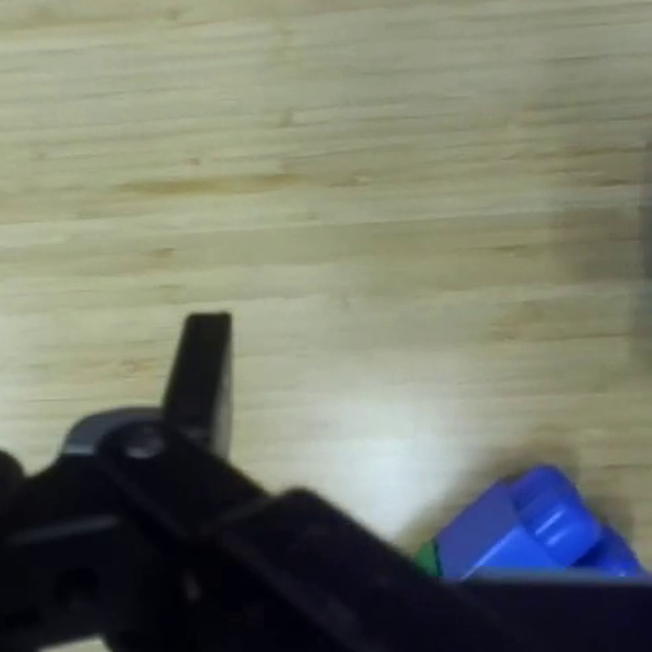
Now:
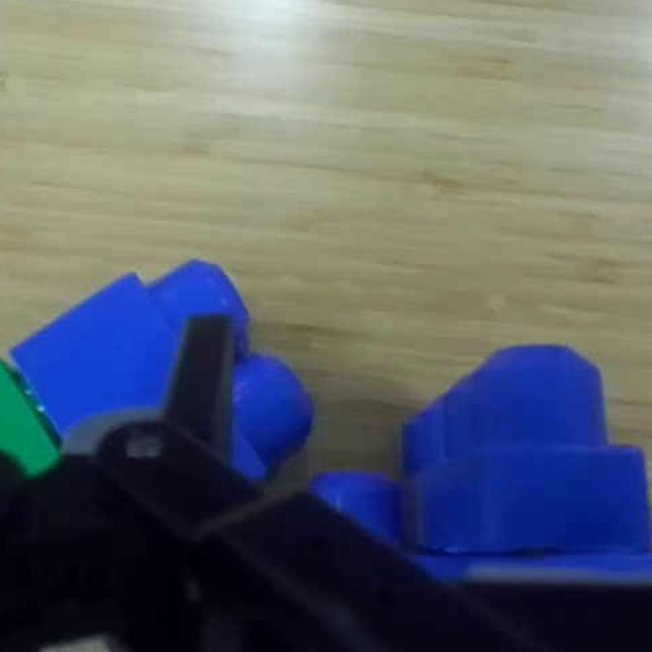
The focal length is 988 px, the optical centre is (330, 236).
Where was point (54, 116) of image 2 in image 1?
[402, 323]
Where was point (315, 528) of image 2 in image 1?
on the gripper
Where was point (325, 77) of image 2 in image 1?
[610, 254]
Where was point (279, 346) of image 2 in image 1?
[608, 481]
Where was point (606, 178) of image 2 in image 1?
out of view
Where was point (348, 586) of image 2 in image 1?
on the gripper
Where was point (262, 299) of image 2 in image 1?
[589, 447]
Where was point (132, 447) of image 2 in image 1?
on the gripper
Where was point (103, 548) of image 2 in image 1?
on the gripper
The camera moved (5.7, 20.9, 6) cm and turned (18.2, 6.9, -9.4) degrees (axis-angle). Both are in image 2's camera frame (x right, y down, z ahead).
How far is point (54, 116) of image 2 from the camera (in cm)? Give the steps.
In image 1: (402, 323)
Lens distortion: small
Corrected for the turn = (402, 323) rotated by (-18.2, -6.9, 9.4) degrees = (240, 661)
Shift in y = 661 - 116 = 545 px
Pixels from centre = 661 - 236 = 425 px
Depth = (focal length · move down - pixels from centre · move ahead) / shift = (988 · 20.9 - 425 · 6) / 545 = (20649.2 - 2550) / 545 = 18099.2 / 545 = 33.2 cm
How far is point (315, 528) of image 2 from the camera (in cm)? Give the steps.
In image 1: it moves with the camera, so can't triangulate
Depth by eye ≈ 9.3 cm
